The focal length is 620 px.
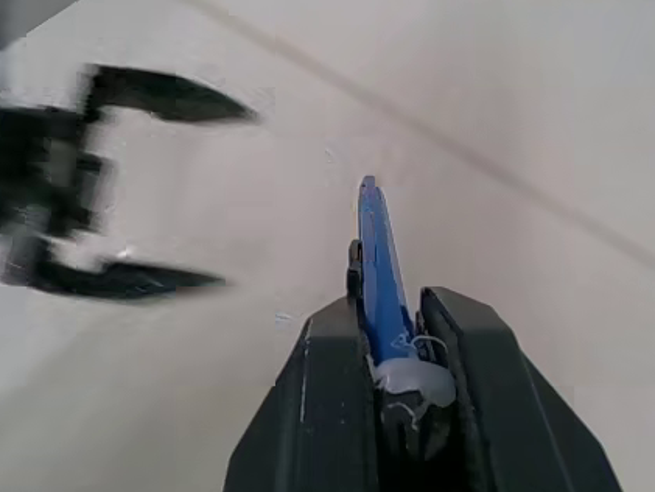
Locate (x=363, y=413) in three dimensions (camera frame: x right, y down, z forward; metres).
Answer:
(0.004, 0.017, 0.062)

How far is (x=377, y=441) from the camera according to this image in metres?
0.066

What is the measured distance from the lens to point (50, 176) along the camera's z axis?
0.223 m

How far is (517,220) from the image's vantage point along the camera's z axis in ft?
0.985

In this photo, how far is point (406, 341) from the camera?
0.257 ft

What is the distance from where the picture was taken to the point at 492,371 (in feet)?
0.223

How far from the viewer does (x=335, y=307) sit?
3.38 inches

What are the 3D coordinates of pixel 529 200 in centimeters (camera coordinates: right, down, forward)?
(10.2, -2.3, 30.5)

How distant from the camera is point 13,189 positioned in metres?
0.212

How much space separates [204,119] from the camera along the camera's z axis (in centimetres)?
27.0

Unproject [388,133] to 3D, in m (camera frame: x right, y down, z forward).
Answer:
(0.036, -0.067, 0.365)

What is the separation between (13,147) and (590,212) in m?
0.244

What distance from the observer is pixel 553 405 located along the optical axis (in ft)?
0.211

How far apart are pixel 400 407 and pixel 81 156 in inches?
7.99
